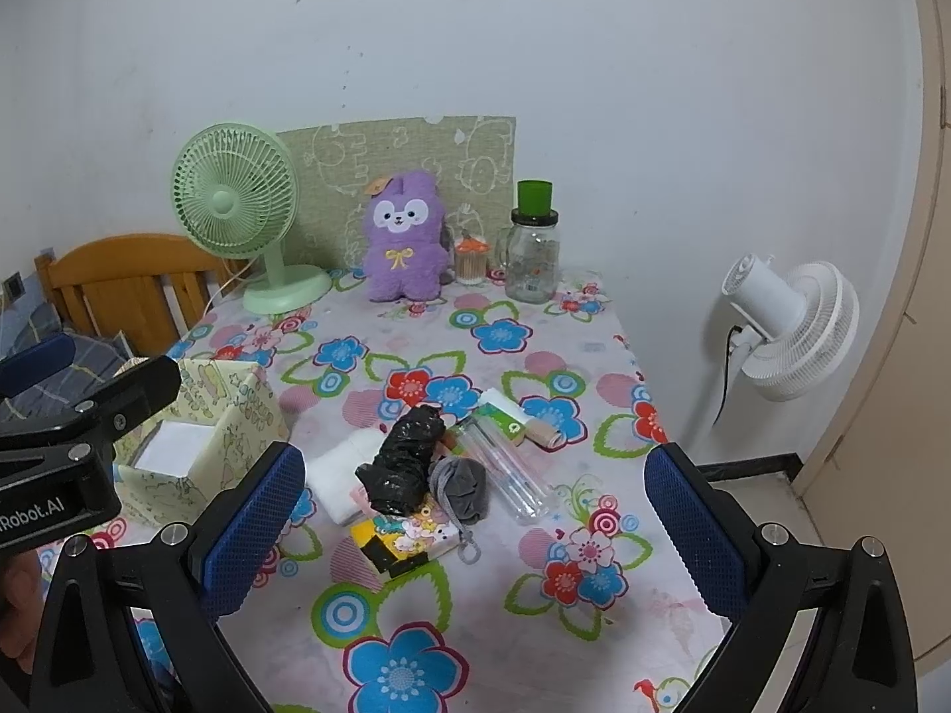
Give the depth of the crumpled black plastic bag at pixel column 405, row 462 relative to the camera.
Answer:
12.3 inches
Which would the camera see as farther away: the white folded cloth at pixel column 345, row 475 or the purple plush bunny at pixel column 405, row 247?
Answer:
the purple plush bunny
Can you see whether the white floor fan at pixel column 790, row 326 or the grey pouch at pixel column 461, row 485 is farther from the camera?
Answer:
the white floor fan
How far does the camera sit from the yellow cartoon packet at pixel column 405, row 538?
Answer:
11.0 inches
What's the actual width across the purple plush bunny at pixel column 405, row 247?
Answer:
4.9 inches
Determine the distance from the purple plush bunny at pixel column 405, row 247 to the grey pouch at pixel column 461, row 485.
Answer:
16.8 inches
